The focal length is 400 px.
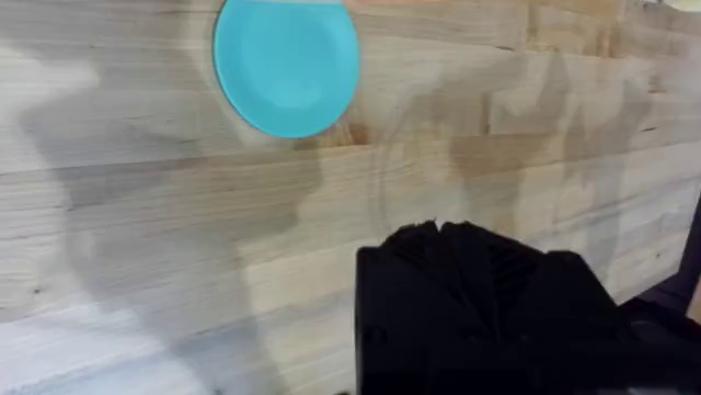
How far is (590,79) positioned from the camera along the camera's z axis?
0.525 m

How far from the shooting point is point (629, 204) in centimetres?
68.8

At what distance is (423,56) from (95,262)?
0.309m

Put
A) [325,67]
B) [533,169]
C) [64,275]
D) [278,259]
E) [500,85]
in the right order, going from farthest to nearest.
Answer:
[533,169]
[500,85]
[278,259]
[325,67]
[64,275]

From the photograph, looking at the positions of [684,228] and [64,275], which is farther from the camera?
[684,228]

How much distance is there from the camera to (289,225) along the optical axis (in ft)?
1.096

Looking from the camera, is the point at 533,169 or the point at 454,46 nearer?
the point at 454,46

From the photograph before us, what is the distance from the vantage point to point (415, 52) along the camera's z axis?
1.180ft

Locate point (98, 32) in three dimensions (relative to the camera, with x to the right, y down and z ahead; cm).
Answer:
(-14.5, -9.9, 23.2)

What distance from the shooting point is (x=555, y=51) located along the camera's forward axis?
46.9cm

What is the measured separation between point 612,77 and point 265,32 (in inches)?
19.99

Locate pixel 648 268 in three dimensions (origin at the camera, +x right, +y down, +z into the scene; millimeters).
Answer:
(622, 137, 822)

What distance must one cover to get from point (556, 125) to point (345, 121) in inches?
12.61

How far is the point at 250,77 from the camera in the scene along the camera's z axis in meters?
0.281

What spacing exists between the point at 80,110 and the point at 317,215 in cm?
18.4

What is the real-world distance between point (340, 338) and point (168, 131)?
0.829ft

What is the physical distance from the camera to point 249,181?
1.001 feet

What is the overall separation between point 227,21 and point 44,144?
13.3 centimetres

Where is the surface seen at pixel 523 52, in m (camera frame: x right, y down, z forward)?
(0.193, -0.164, 0.438)

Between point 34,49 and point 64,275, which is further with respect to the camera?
point 64,275

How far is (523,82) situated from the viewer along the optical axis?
451 millimetres

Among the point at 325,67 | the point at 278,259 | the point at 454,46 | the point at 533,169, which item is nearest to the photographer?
the point at 325,67

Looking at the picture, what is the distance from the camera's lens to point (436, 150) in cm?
40.4
